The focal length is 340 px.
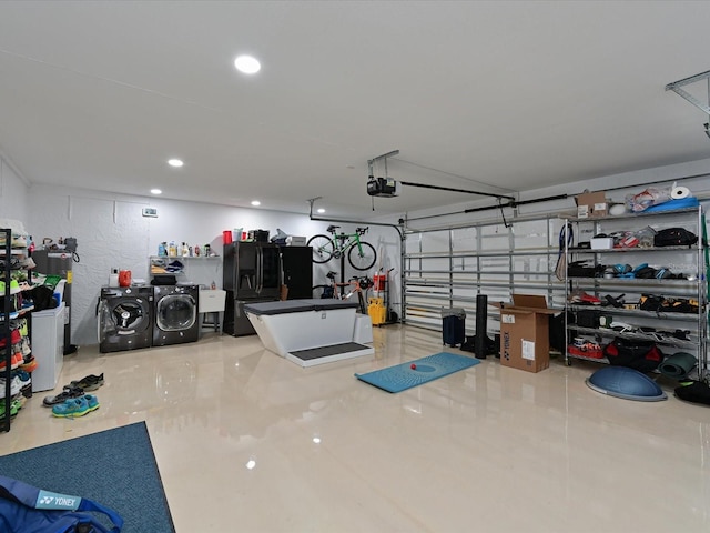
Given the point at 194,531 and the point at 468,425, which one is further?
the point at 468,425

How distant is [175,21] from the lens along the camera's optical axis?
186cm

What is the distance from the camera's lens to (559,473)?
2299mm

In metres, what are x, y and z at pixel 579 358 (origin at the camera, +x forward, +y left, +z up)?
(4.89, -3.21, -1.31)

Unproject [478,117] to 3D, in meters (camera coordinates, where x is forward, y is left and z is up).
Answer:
(3.10, -1.12, 1.35)

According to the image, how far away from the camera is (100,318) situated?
5340 millimetres

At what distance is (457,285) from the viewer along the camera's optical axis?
7062 mm

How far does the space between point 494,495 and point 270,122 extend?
3.38 meters

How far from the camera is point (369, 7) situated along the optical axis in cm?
175

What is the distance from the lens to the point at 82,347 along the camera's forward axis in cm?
580

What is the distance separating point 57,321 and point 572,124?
19.0 ft

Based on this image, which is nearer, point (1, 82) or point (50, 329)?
point (1, 82)

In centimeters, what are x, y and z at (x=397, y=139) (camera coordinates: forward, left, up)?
(362, -45, 134)

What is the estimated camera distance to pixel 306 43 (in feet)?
6.75

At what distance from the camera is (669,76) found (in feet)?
7.93

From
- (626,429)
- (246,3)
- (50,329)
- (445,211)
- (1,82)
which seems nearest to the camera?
(246,3)

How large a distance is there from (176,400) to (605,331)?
5227 mm

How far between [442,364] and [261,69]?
408 centimetres

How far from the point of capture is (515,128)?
3.35 m

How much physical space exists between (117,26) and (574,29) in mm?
2552

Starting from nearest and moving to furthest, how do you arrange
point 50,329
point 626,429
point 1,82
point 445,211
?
point 1,82 < point 626,429 < point 50,329 < point 445,211

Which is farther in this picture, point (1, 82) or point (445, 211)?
point (445, 211)

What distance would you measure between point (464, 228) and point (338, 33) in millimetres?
5580
